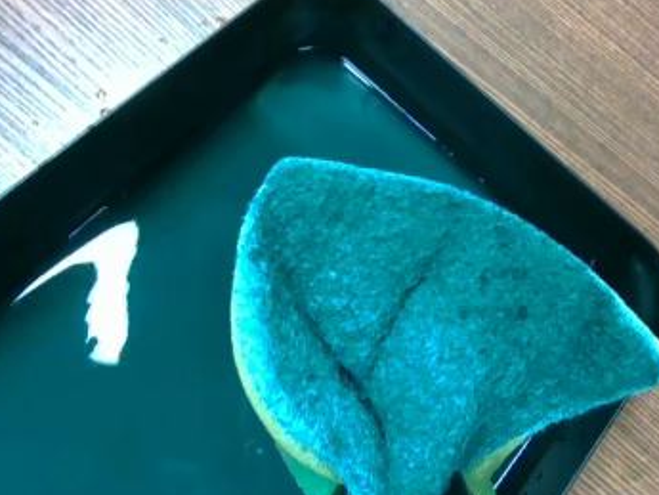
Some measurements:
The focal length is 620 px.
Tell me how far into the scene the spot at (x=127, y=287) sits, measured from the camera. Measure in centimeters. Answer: 22.4 centimeters
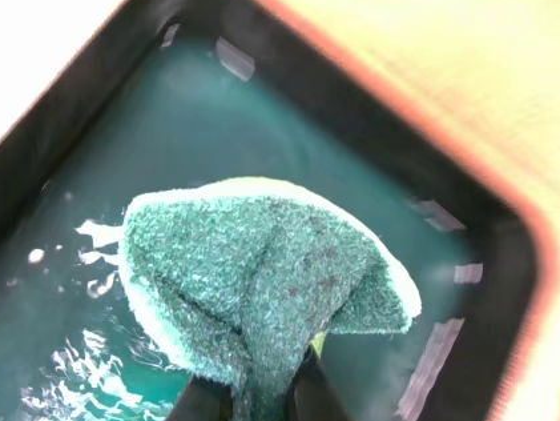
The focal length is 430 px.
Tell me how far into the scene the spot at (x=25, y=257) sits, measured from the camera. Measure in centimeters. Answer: 14.4 centimeters
